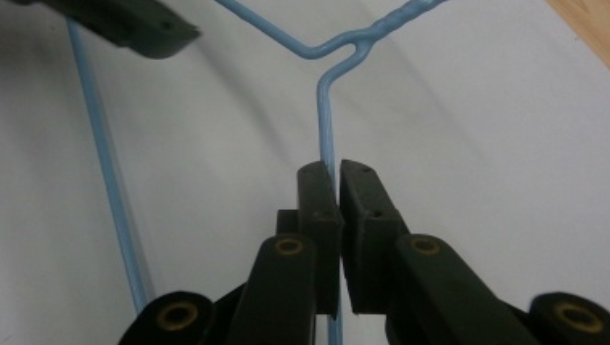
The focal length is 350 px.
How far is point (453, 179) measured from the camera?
167 mm

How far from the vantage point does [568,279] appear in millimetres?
154

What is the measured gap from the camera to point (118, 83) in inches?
6.67

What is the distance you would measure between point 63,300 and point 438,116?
0.18 meters

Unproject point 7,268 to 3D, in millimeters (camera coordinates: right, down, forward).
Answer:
(-118, 38, 136)

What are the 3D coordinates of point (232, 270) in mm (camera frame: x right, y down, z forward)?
(-30, 40, 143)

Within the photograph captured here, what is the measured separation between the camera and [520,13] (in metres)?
0.21

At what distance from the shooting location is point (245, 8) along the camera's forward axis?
188mm

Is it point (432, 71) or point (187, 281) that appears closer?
point (187, 281)

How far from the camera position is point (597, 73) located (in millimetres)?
199

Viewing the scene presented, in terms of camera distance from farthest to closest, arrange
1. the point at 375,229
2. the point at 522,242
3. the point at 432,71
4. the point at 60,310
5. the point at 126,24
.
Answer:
the point at 432,71 > the point at 522,242 > the point at 60,310 > the point at 126,24 > the point at 375,229

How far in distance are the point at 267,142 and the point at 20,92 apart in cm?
12.0

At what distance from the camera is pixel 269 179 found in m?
0.16

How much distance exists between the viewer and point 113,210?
14.8cm

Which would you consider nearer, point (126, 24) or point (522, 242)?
point (126, 24)

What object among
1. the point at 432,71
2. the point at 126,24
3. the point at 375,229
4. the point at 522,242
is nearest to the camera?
the point at 375,229

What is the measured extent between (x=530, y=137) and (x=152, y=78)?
0.19m

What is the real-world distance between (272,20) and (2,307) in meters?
0.18

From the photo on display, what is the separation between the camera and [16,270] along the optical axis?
136 mm

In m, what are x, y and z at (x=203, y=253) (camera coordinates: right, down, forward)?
(-0.042, 0.034, 0.144)

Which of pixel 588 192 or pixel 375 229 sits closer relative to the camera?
pixel 375 229

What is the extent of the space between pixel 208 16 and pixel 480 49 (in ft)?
0.50

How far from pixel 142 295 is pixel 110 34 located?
0.315ft
